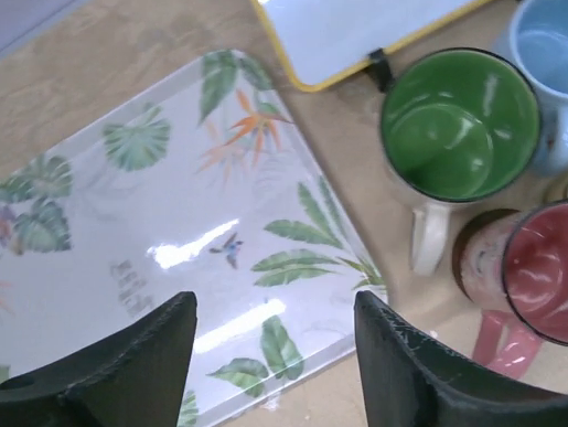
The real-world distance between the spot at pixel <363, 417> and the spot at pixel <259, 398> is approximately 9 centimeters.
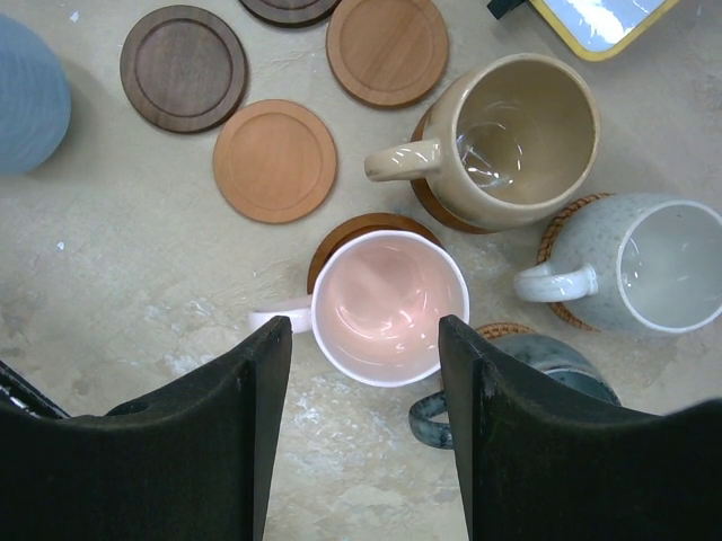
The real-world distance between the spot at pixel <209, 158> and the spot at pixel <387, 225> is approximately 14 centimeters.
